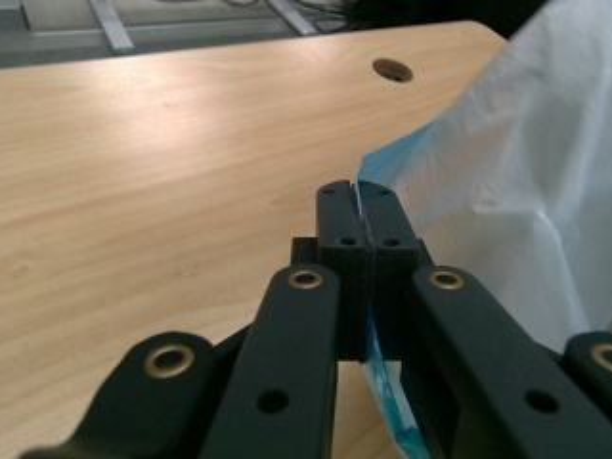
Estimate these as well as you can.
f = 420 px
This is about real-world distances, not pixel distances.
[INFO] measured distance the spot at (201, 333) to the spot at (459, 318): 19 centimetres
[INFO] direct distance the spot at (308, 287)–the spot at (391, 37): 53 centimetres
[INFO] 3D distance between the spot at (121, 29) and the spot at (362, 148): 147 centimetres
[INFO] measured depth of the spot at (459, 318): 7 centimetres
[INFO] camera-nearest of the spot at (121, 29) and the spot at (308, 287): The spot at (308, 287)
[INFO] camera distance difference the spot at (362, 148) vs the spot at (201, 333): 13 centimetres
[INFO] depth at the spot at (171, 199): 29 centimetres
